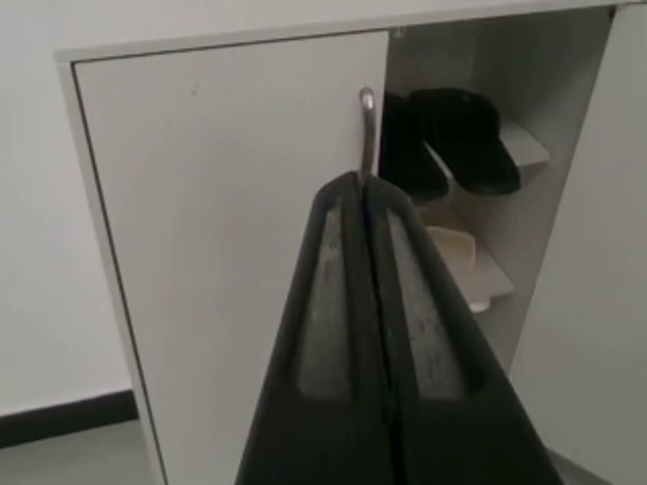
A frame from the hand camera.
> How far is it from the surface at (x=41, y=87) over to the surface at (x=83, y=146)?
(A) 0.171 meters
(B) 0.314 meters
B
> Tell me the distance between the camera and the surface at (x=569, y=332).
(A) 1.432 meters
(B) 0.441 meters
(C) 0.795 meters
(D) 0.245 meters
C
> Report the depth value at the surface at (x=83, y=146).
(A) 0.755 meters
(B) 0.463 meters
B
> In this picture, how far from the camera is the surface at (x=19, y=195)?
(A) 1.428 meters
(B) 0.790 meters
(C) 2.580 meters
B
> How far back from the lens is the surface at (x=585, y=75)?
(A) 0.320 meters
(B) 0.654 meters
B
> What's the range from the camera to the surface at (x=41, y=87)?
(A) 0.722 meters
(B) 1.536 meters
A
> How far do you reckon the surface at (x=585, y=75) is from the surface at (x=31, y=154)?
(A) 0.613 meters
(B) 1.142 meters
A
